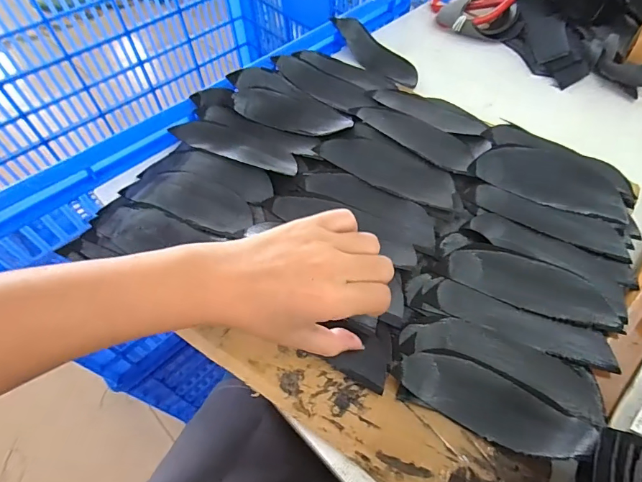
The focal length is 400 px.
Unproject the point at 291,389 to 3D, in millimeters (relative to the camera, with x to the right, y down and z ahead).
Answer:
(-20, 105, 290)

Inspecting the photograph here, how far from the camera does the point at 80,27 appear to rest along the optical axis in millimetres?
718

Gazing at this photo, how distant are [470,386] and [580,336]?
9.5cm

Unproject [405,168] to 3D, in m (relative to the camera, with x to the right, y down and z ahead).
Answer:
(0.082, -0.070, 0.381)

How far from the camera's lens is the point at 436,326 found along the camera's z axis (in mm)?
302

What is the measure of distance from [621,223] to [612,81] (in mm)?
238

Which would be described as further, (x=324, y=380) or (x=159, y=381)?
(x=159, y=381)

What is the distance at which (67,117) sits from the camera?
796mm

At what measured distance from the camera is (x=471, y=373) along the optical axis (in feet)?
0.934

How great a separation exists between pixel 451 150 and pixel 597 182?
0.443 feet

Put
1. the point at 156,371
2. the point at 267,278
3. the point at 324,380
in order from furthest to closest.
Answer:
the point at 156,371 > the point at 324,380 > the point at 267,278

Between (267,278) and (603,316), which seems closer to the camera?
(267,278)

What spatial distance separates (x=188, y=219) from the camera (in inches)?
14.27

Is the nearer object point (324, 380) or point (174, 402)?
point (324, 380)

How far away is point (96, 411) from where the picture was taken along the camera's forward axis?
103.5 cm

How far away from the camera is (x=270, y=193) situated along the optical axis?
36.9 cm

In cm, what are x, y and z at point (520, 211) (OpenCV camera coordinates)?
(18.0, -2.7, 34.8)

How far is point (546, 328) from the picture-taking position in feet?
0.966

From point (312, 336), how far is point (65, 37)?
74.1 cm

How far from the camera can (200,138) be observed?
0.411 metres

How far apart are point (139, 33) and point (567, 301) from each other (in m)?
0.855

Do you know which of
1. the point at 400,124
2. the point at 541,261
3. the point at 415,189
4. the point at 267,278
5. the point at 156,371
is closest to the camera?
the point at 267,278

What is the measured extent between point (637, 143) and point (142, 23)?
0.832 m
